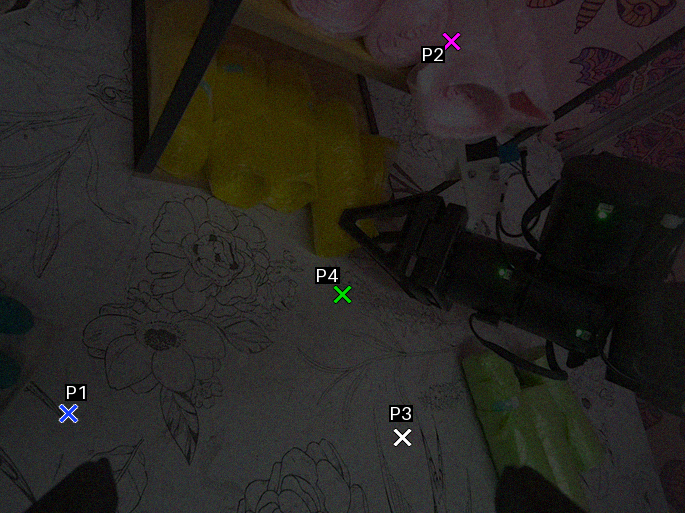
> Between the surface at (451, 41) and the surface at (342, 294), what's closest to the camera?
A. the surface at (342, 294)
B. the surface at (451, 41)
B
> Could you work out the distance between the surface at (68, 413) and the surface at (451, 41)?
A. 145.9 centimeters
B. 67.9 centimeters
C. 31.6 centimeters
C
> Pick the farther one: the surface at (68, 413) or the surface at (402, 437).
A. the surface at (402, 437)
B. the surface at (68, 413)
A
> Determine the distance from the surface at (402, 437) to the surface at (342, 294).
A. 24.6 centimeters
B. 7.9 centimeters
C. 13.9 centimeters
C
